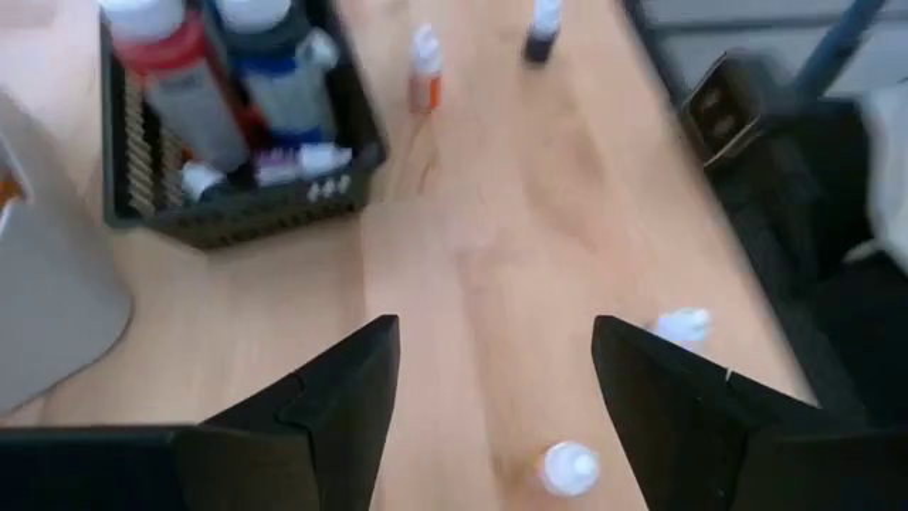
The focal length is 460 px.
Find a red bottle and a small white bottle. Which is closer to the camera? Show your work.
Red bottle: at (162, 50), depth ≈ 17.9 cm
Small white bottle: at (569, 466), depth ≈ 15.8 cm
Comparison: 15.8 < 17.9
Answer: small white bottle
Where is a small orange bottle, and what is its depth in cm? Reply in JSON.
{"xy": [427, 48], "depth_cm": 24.5}
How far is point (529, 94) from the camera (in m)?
0.295
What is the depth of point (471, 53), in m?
0.309
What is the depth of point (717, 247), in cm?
25.1
